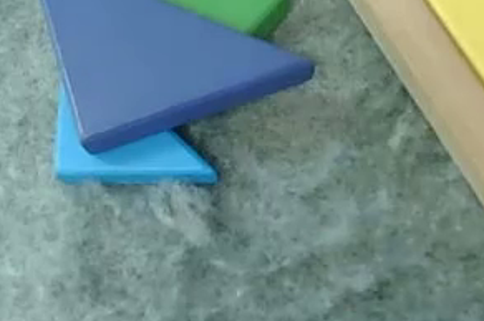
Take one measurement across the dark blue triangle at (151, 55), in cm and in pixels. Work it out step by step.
Real size ≈ 2.9 cm
Edges: (114, 147), (173, 5)
Size in pixels = √((173 - 114)² + (147 - 5)²) = 154 px
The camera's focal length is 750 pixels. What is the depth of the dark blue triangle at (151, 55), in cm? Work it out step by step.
Depth = focal length × real size / size in pixels = 750 × 2.9 / 154 = 14.1 cm
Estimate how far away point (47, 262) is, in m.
0.160
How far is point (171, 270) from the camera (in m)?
0.154
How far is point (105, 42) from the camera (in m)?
0.146
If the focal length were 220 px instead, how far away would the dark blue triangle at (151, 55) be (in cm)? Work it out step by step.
Depth = focal length × real size / size in pixels = 220 × 2.9 / 154 = 4.1 cm
